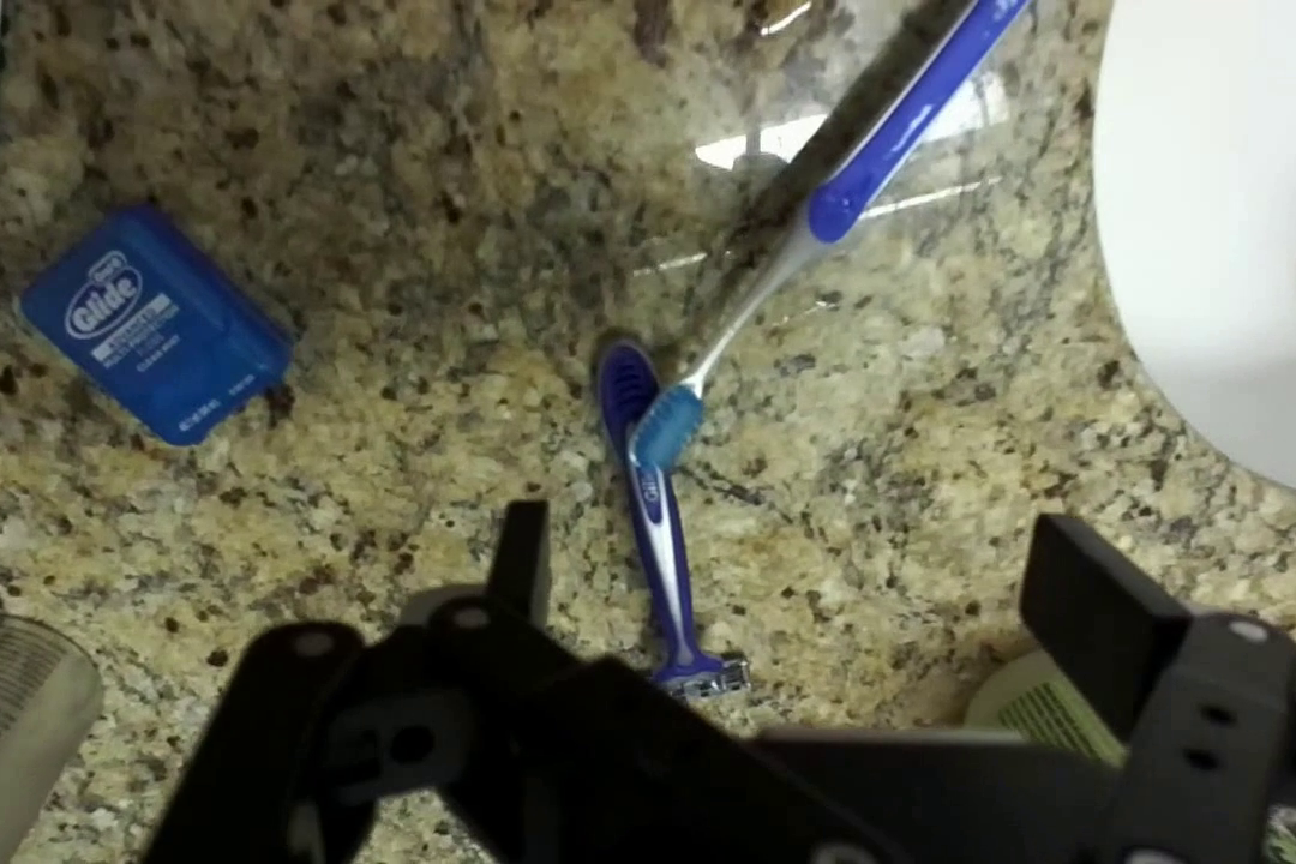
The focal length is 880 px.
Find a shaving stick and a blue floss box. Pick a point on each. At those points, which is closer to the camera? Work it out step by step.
Shaving stick: at (672, 577), depth ≈ 24.2 cm
Blue floss box: at (153, 324), depth ≈ 20.7 cm
Depths: 20.7 < 24.2
Closer: blue floss box
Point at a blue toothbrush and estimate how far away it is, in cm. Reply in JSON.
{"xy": [899, 132], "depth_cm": 19.5}
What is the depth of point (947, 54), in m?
0.19
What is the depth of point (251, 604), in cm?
26.5
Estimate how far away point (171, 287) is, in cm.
20.2
